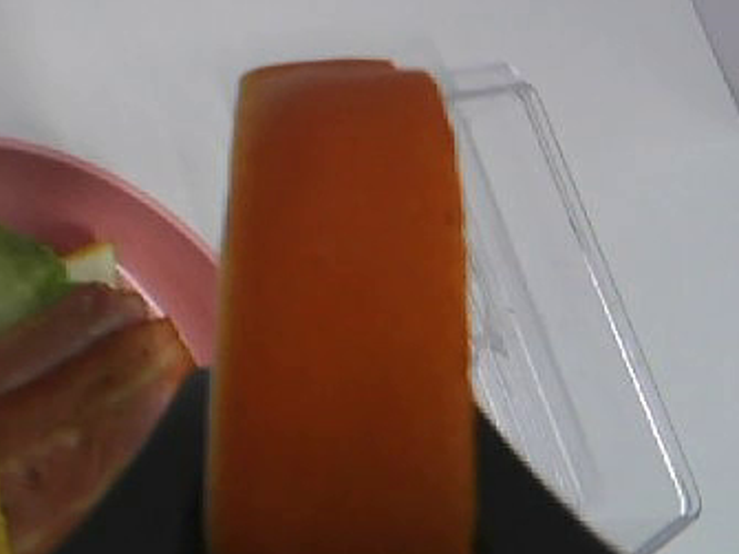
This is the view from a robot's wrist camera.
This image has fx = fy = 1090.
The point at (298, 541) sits 3.2 inches from the camera.
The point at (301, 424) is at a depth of 3.2 inches.
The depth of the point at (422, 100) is 3.6 inches.
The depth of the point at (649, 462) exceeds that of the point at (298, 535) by 17.1 inches.
